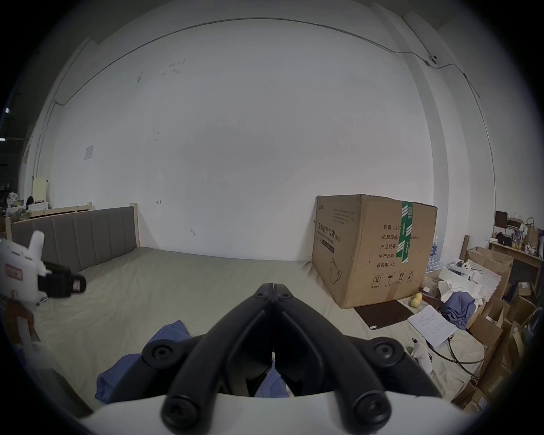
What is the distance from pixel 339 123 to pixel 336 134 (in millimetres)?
113

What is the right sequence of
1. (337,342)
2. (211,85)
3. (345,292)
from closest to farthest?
(337,342), (345,292), (211,85)

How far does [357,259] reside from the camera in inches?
22.25

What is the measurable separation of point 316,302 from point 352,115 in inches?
54.77

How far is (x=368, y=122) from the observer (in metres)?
1.075

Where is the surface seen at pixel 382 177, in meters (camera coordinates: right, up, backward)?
(0.940, 0.339, -1.139)

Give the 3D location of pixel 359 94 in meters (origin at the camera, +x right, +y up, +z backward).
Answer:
(0.800, 1.125, -1.038)

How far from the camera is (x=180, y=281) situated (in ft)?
2.348

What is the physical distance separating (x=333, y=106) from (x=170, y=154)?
1.376m

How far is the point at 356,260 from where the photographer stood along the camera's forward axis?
1.859ft

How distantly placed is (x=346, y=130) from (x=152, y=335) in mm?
1648

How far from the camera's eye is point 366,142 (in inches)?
43.27

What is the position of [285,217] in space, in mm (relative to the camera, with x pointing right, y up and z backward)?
(97, 3, -1160)

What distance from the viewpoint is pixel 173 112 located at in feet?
3.368

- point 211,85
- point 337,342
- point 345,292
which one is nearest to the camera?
point 337,342

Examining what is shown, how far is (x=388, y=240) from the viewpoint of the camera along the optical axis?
1.820ft

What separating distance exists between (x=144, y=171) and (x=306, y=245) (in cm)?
149.4

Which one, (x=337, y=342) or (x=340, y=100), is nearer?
(x=337, y=342)

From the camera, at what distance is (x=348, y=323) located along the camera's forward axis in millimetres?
485

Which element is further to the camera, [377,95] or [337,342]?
[377,95]

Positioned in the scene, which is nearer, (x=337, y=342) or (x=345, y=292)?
(x=337, y=342)

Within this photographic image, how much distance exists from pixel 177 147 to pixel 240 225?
0.815 metres

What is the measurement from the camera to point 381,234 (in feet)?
1.811
